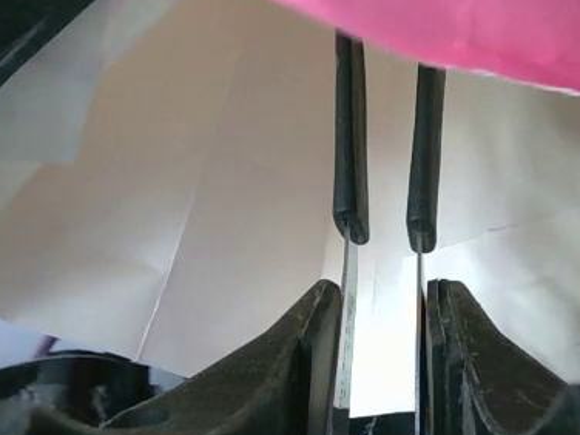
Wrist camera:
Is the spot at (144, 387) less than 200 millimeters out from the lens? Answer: No
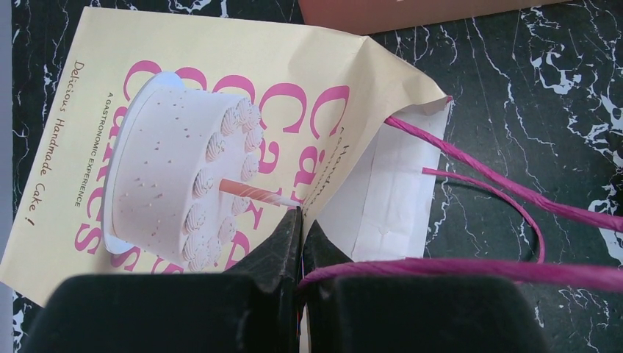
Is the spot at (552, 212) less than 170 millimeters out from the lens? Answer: No
